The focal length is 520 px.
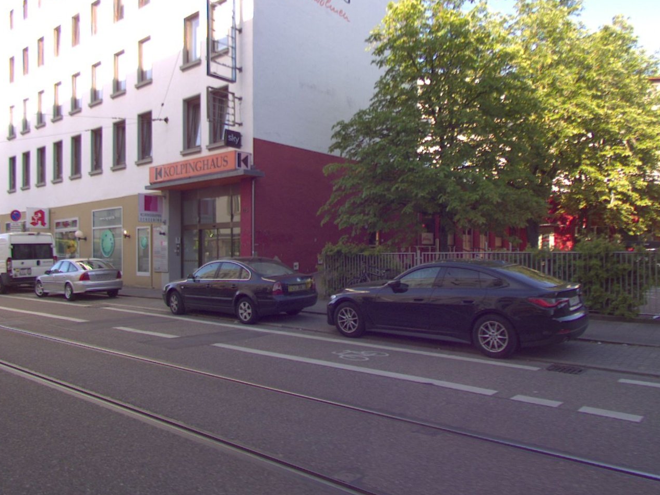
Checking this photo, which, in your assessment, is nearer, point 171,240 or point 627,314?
point 627,314

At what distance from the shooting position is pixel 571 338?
760 centimetres

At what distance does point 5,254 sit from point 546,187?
2342 centimetres

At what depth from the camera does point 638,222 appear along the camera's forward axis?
29.5m

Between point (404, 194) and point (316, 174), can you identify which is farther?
point (316, 174)

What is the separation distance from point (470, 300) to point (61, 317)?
10274 mm

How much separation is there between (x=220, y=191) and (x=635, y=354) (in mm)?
14554

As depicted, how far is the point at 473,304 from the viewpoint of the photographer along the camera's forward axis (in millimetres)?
8341

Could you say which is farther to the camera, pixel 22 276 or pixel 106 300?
pixel 22 276

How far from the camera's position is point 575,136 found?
24.1m

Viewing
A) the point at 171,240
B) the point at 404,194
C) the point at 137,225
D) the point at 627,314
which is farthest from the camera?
the point at 137,225

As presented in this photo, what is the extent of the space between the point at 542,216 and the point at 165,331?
1324 centimetres

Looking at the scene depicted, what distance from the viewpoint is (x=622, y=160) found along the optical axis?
24.2m

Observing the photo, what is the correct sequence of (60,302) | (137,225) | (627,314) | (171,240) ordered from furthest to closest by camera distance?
(137,225)
(171,240)
(60,302)
(627,314)

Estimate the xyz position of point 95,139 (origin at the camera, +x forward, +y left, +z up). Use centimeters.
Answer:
(2477, 1135, 506)

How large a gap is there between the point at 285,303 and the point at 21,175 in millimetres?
25838

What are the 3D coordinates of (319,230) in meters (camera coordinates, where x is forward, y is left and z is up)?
(19.97, 0.42, 0.61)

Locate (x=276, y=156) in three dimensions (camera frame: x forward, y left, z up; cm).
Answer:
(1819, 191, 312)

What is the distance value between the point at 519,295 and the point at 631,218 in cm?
2277

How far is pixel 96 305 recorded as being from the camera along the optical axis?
1685 centimetres

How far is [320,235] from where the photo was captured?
65.9 feet

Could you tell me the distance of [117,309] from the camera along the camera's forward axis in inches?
600

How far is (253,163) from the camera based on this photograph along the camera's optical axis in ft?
57.2
